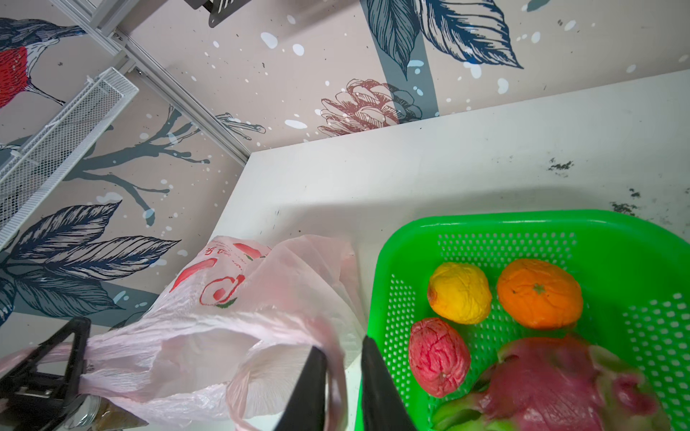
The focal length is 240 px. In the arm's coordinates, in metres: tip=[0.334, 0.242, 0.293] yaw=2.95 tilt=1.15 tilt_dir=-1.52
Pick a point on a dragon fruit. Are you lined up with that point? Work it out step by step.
Dragon fruit: pixel (557, 385)
Going straight down, the gripper lands at: (341, 350)
Error right in the image ≈ 0.090 m
Error up in the image ≈ -0.008 m
Image right, in the arm's axes = (cos(yaw), sin(yaw)) = (cos(2.95), sin(2.95)) = (-0.982, 0.190)
Image up, in the arm's axes = (-sin(yaw), cos(yaw)) = (-0.190, -0.982)
Move = error right · image right + error up · image up = 0.090 · (-0.982, 0.190) + (-0.008) · (-0.190, -0.982) = (-0.087, 0.025) m
New position = tip + move = (0.334, 0.242) + (-0.087, 0.025) = (0.247, 0.267) m
Distance to move = √((-0.087)² + 0.025²) = 0.091 m
Lined up (within 0.02 m)? 0.091 ≥ 0.02, so no
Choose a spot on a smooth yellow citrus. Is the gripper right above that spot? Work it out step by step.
Smooth yellow citrus: pixel (458, 293)
Going straight down, the gripper lands at: (341, 350)
Error right in the image ≈ 0.037 m
Error up in the image ≈ 0.073 m
Image right, in the arm's axes = (cos(yaw), sin(yaw)) = (cos(2.95), sin(2.95)) = (-0.982, 0.190)
Image up, in the arm's axes = (-sin(yaw), cos(yaw)) = (-0.190, -0.982)
Move = error right · image right + error up · image up = 0.037 · (-0.982, 0.190) + 0.073 · (-0.190, -0.982) = (-0.050, -0.065) m
New position = tip + move = (0.334, 0.242) + (-0.050, -0.065) = (0.284, 0.177) m
Distance to move = √((-0.050)² + (-0.065)²) = 0.082 m
Lined up (within 0.02 m)? 0.082 ≥ 0.02, so no
